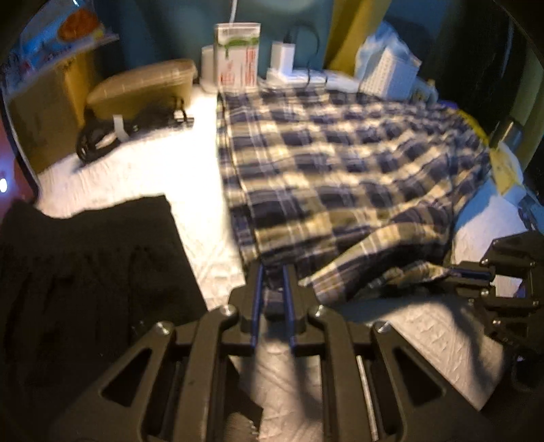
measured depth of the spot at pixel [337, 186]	6.2 in
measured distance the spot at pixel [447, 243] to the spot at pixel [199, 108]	13.0 in
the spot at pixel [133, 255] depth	3.7 in
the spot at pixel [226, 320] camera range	2.9 in
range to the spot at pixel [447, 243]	5.1 in
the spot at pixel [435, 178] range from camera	6.4 in
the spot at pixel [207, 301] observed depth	4.5 in
